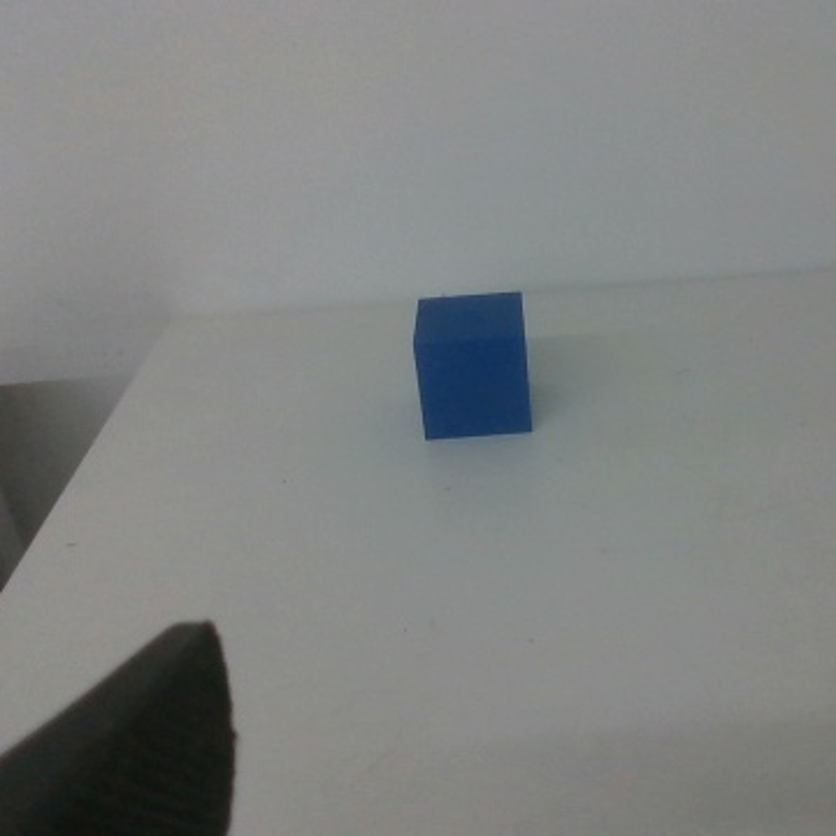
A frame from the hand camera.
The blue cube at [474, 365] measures 0.05 m across.
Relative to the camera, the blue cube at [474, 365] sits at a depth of 0.47 m.
